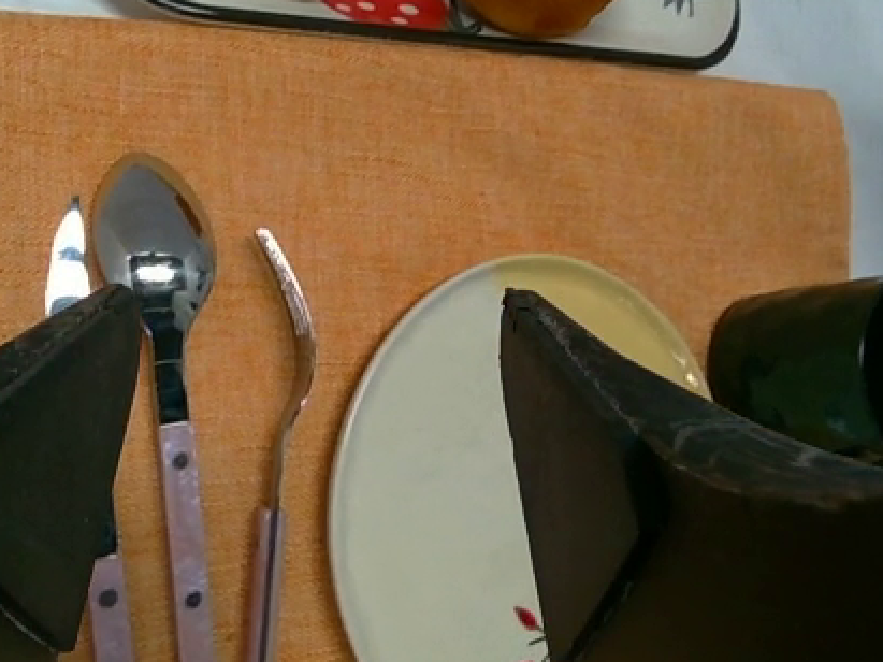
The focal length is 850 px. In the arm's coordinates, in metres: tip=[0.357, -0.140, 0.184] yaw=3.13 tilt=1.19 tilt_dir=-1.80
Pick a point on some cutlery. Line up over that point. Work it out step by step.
Cutlery: at (155, 248)
Spot straight below the gripper: (107, 364)
Error right in the image ≈ 0.013 m
Error up in the image ≈ 0.041 m
Image right, in the arm's axes = (cos(yaw), sin(yaw)) = (cos(3.13), sin(3.13)) = (-1.000, 0.012)
Image up, in the arm's axes = (-sin(yaw), cos(yaw)) = (-0.012, -1.000)
Move = error right * image right + error up * image up = 0.013 * (-1.000, 0.012) + 0.041 * (-0.012, -1.000) = (-0.013, -0.041) m
Goal = tip + move = (0.357, -0.140) + (-0.013, -0.041) = (0.344, -0.181) m
Length of the move = sqrt((-0.013)^2 + (-0.041)^2) = 0.043 m
Lined up to begin with (within 0.02 m)? 0.043 >= 0.02, so no
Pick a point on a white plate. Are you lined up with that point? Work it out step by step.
White plate: at (428, 527)
Spot straight below the gripper: (107, 364)
Error right in the image ≈ 0.127 m
Error up in the image ≈ -0.058 m
Image right, in the arm's axes = (cos(yaw), sin(yaw)) = (cos(3.13), sin(3.13)) = (-1.000, 0.012)
Image up, in the arm's axes = (-sin(yaw), cos(yaw)) = (-0.012, -1.000)
Move = error right * image right + error up * image up = 0.127 * (-1.000, 0.012) + (-0.058) * (-0.012, -1.000) = (-0.126, 0.060) m
Goal = tip + move = (0.357, -0.140) + (-0.126, 0.060) = (0.231, -0.080) m
Length of the move = sqrt((-0.126)^2 + 0.060^2) = 0.140 m
Lined up (within 0.02 m)? 0.140 >= 0.02, so no
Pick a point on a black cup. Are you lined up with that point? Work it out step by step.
Black cup: at (785, 344)
Spot straight below the gripper: (107, 364)
Error right in the image ≈ 0.294 m
Error up in the image ≈ 0.016 m
Image right, in the arm's axes = (cos(yaw), sin(yaw)) = (cos(3.13), sin(3.13)) = (-1.000, 0.012)
Image up, in the arm's axes = (-sin(yaw), cos(yaw)) = (-0.012, -1.000)
Move = error right * image right + error up * image up = 0.294 * (-1.000, 0.012) + 0.016 * (-0.012, -1.000) = (-0.294, -0.012) m
Goal = tip + move = (0.357, -0.140) + (-0.294, -0.012) = (0.063, -0.152) m
Length of the move = sqrt((-0.294)^2 + (-0.012)^2) = 0.294 m
Lined up (within 0.02 m)? 0.294 >= 0.02, so no
